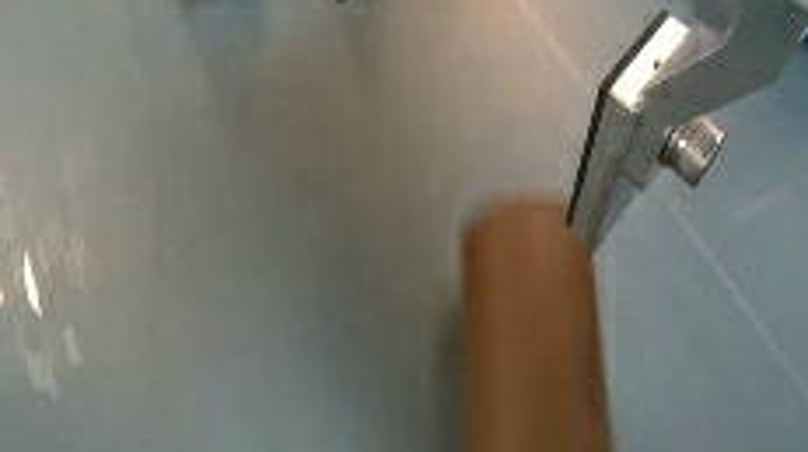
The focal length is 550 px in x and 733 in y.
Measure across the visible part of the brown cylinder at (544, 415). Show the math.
Real size ≈ 3.5 cm
Opposite edges: (466, 415), (606, 415)
Size in pixels = 606 - 466 = 140 px
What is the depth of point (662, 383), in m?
0.175
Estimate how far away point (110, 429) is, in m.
0.165
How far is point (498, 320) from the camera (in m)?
0.146
